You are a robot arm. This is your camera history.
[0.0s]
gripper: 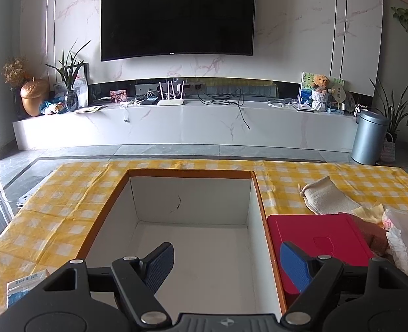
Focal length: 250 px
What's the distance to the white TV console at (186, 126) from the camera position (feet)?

Close to 6.1 ft.

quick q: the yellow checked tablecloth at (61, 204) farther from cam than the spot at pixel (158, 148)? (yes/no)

No

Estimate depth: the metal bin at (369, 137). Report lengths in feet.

5.2 ft or so.

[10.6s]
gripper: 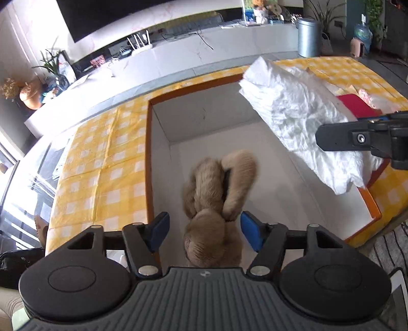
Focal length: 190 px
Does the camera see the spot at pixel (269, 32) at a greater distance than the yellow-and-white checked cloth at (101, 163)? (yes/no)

Yes

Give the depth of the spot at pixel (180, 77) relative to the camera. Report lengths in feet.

Roughly 5.0 ft.

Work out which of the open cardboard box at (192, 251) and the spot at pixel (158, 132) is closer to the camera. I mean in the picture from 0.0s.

Going with the open cardboard box at (192, 251).

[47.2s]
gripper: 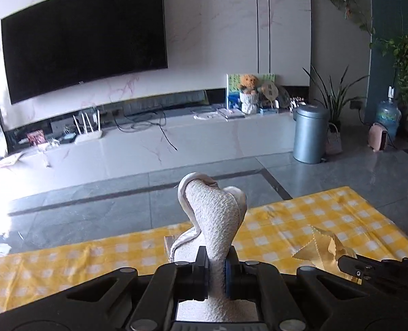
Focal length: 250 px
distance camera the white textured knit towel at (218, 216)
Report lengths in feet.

Its depth is about 0.4 ft.

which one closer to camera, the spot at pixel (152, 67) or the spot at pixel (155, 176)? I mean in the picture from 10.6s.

The spot at pixel (155, 176).

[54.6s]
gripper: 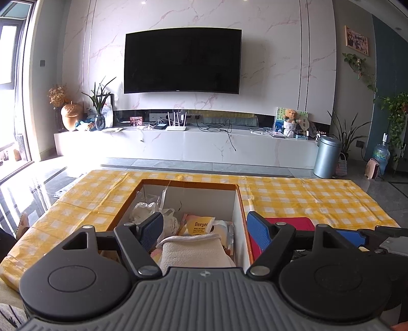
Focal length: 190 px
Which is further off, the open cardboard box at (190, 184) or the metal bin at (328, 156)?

The metal bin is more distant.

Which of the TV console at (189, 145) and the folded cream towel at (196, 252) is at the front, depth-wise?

The folded cream towel.

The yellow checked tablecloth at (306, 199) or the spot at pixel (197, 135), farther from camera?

The spot at pixel (197, 135) is the farther one.

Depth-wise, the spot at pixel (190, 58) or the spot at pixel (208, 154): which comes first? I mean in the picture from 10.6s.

The closer one is the spot at pixel (208, 154).

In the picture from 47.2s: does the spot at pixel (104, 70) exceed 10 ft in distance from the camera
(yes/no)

No

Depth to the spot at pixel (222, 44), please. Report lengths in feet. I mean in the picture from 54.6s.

Approximately 5.2 ft.

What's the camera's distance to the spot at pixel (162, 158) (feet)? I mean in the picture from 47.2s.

5.8 ft from the camera.

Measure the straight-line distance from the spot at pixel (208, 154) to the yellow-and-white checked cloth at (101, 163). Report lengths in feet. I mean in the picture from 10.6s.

They're about 0.9 ft apart.

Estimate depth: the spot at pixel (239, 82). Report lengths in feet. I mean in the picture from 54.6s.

The depth is 5.7 ft.

